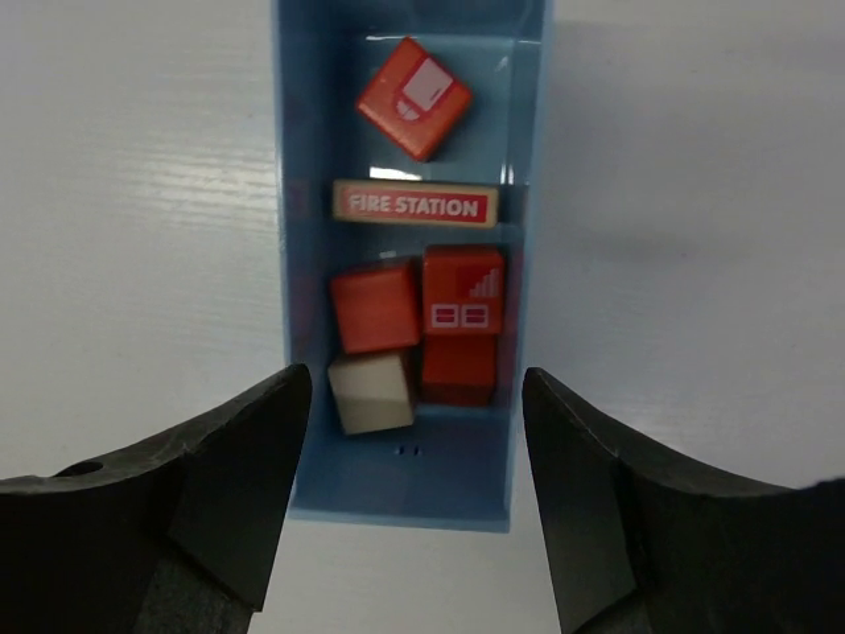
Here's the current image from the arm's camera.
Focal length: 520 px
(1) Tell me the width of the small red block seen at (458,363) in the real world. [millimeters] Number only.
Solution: 29
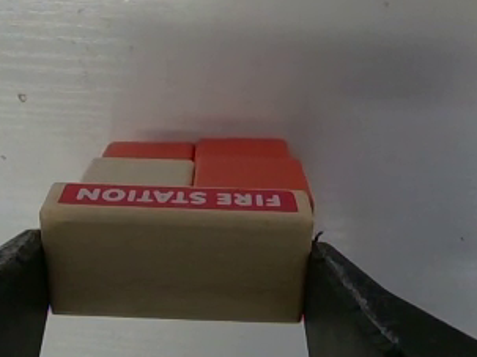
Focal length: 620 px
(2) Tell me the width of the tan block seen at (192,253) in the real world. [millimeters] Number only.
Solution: 30
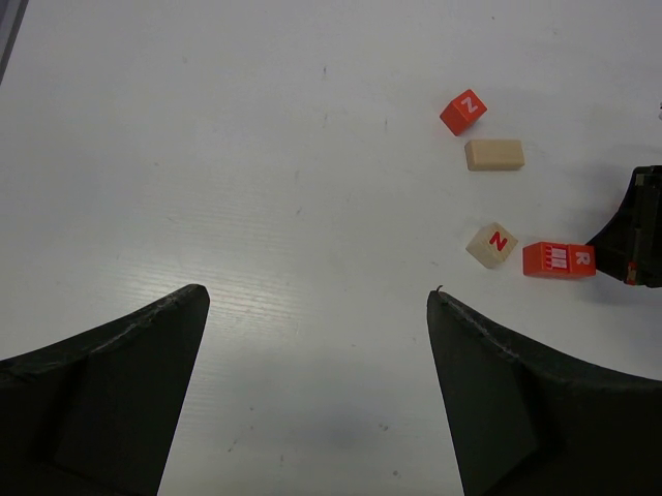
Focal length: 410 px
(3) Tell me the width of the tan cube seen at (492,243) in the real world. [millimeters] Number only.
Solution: 36
